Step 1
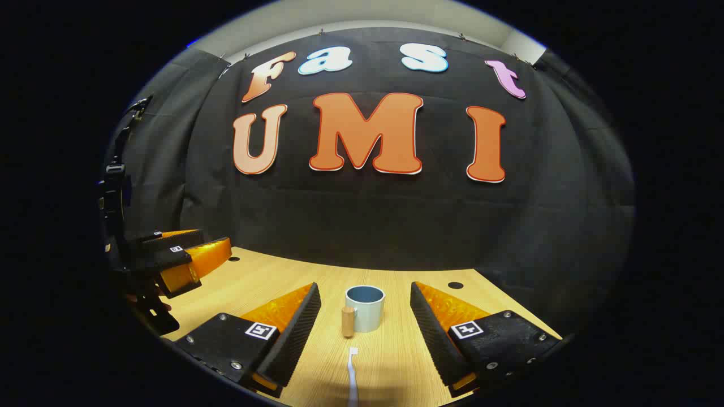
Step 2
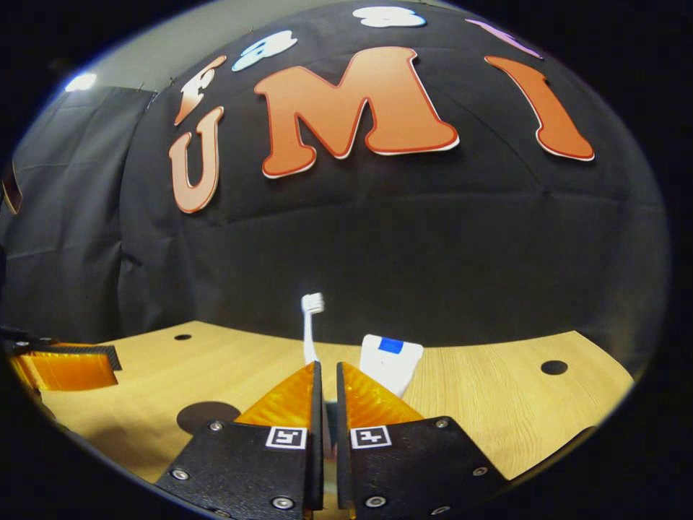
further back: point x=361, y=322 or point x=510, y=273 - point x=361, y=322
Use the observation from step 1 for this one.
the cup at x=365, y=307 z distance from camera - 261 millimeters
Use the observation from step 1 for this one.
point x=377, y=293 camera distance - 308 millimeters
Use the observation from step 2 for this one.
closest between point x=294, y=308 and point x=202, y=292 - point x=294, y=308
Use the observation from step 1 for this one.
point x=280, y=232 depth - 640 millimeters
